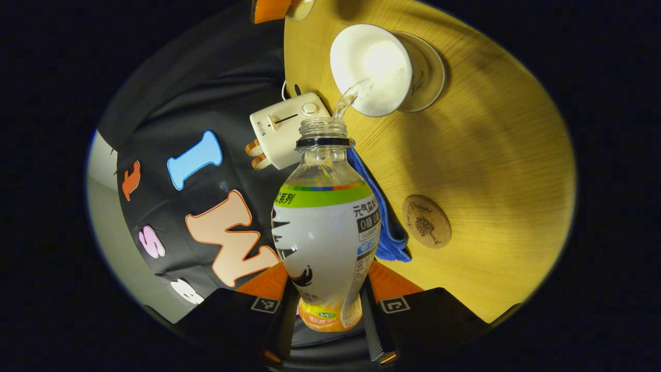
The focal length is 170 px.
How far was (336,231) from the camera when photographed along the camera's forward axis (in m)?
0.07

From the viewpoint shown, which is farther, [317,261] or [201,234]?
[201,234]

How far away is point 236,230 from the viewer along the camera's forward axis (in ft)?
2.13

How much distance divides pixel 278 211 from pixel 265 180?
2.190 feet

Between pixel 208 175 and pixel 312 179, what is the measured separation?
31.01 inches

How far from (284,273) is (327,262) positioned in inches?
1.95

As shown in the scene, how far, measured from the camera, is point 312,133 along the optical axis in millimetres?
88

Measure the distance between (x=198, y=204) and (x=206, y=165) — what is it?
21.9 cm

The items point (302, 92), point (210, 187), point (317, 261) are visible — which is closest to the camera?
point (317, 261)

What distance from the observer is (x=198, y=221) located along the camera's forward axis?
0.60 meters

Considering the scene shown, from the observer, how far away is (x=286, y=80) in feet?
1.87

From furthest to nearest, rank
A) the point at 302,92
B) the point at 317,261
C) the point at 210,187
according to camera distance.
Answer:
1. the point at 210,187
2. the point at 302,92
3. the point at 317,261

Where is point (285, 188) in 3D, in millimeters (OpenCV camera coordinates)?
(-24, 0, 86)

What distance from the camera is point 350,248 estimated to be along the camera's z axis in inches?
2.90

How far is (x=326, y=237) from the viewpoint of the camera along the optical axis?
0.237ft

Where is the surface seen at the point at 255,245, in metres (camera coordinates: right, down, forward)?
(-0.347, 0.296, 0.664)

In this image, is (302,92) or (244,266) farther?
(244,266)

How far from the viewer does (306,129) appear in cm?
9.0

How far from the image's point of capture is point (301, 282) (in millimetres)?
83

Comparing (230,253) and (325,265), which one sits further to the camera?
(230,253)

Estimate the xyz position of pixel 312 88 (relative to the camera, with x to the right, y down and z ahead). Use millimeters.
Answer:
(-54, -328, 392)

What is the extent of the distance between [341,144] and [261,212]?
0.69 m

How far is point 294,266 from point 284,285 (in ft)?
0.07
